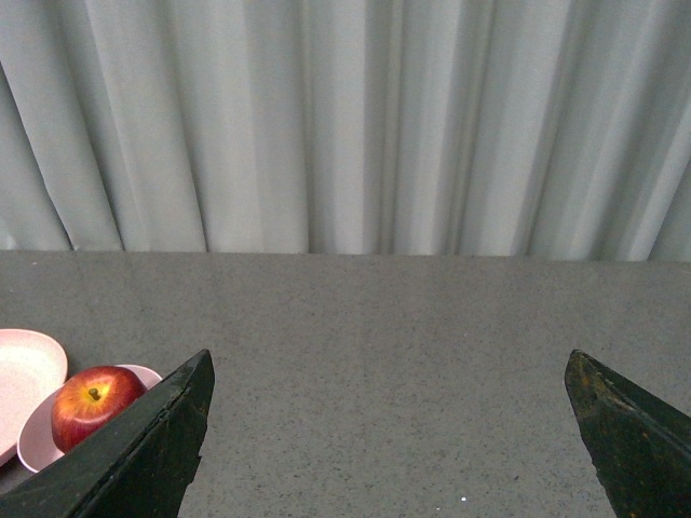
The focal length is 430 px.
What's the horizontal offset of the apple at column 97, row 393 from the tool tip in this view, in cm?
left by 21.5
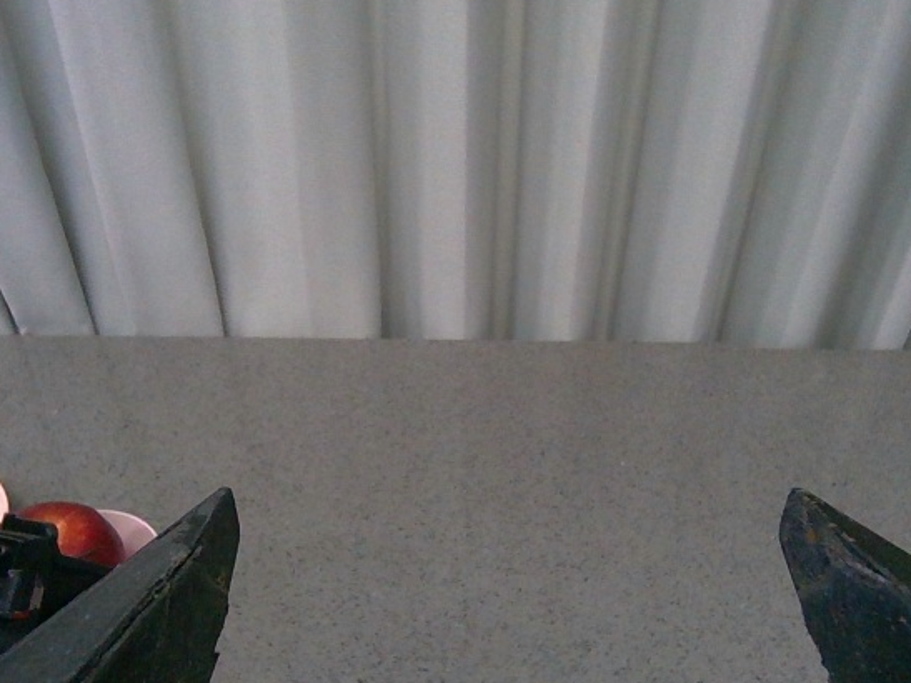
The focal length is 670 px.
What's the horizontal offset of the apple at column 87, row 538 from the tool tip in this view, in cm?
left by 20.4
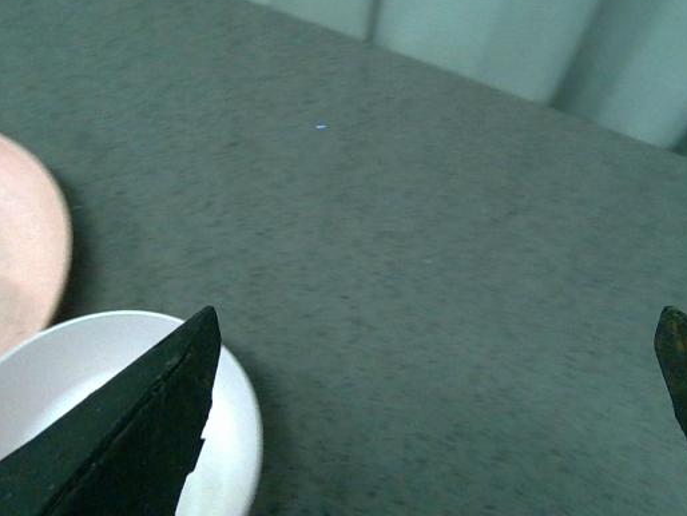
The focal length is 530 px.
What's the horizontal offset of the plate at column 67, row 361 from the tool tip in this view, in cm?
left by 15.6
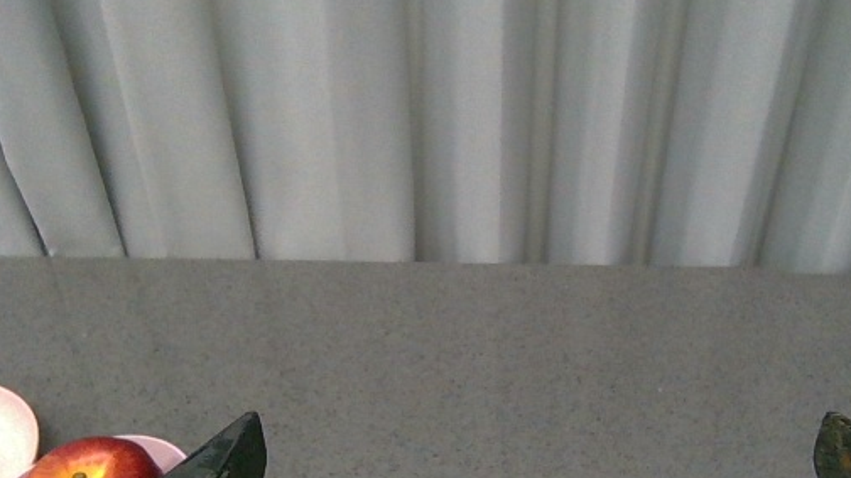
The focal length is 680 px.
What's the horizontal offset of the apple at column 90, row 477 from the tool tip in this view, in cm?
left by 21.1
